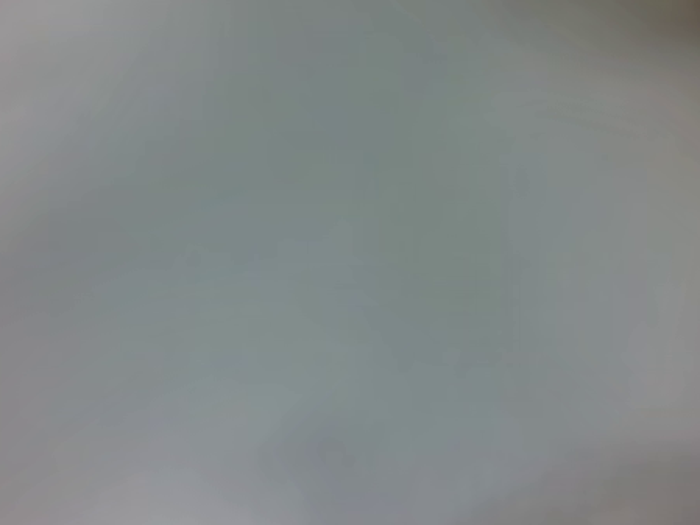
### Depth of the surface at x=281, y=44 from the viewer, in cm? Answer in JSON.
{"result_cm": 24.9}

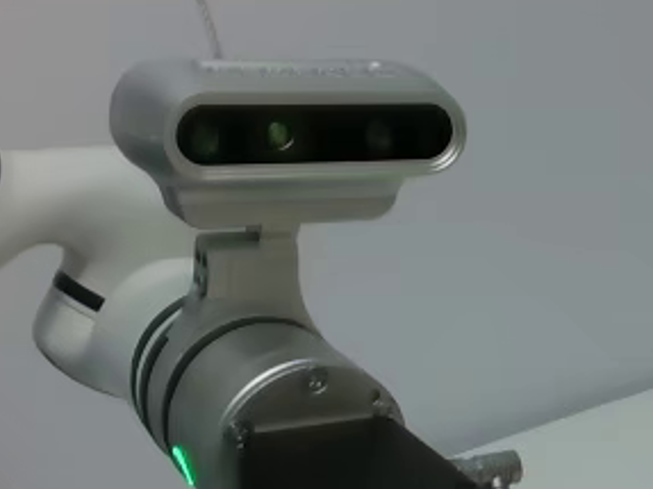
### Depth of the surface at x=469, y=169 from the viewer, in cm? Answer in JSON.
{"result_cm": 83.9}

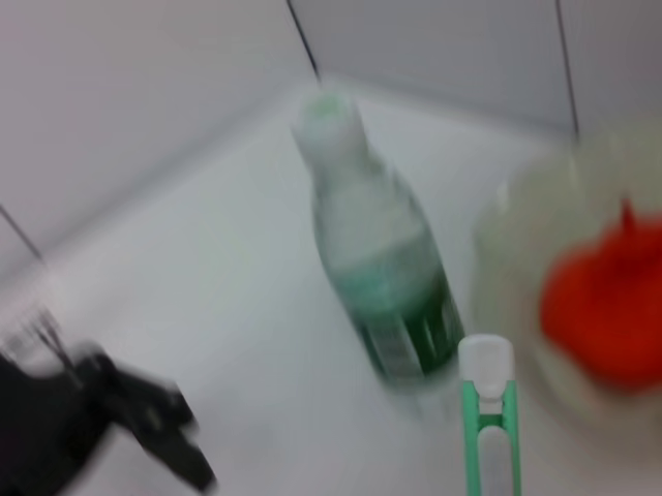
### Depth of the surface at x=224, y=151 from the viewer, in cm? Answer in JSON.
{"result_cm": 73.4}

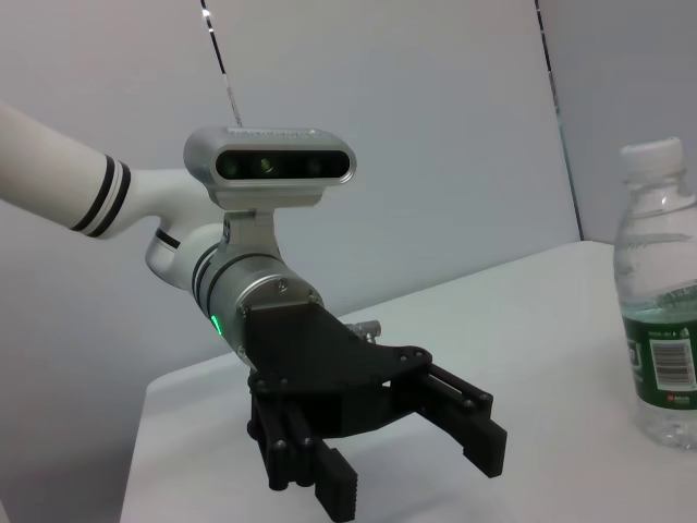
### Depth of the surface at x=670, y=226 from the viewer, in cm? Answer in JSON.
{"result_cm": 36.1}

